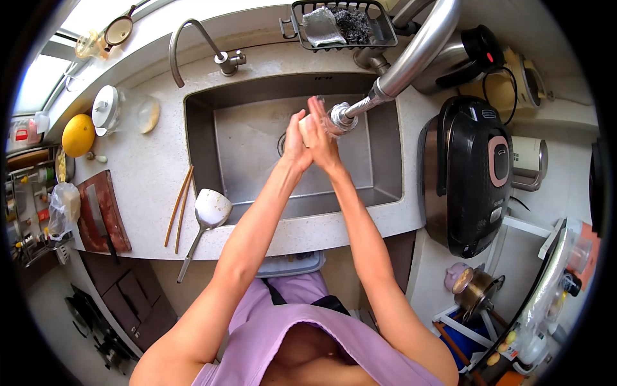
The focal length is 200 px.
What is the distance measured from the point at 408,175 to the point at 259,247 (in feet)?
1.38

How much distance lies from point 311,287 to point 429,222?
1.313ft

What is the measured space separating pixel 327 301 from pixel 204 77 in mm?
667

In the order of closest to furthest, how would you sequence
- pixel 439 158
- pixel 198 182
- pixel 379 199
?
pixel 439 158 → pixel 198 182 → pixel 379 199

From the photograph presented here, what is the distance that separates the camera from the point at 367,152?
0.70m

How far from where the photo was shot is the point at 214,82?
1.302ft

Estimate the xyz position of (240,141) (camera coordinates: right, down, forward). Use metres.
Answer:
(-0.222, -0.161, 0.648)

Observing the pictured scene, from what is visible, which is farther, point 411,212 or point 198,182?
point 198,182

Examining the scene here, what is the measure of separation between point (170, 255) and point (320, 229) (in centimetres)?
46.1

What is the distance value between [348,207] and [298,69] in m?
0.34

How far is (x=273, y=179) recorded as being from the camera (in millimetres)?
359

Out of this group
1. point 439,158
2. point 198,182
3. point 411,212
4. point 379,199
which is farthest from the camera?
point 379,199

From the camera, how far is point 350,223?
1.214 ft

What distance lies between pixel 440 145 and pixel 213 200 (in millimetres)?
538

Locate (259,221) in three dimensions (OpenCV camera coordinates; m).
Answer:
(-0.076, 0.057, 0.329)

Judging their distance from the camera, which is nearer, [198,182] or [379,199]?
[198,182]

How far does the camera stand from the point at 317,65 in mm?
409

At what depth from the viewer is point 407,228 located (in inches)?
20.43

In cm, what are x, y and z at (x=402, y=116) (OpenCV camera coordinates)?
(26.3, -19.2, 45.6)

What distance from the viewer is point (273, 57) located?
1.296 feet

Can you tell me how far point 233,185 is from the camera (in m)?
0.68

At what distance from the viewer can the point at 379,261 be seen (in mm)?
335
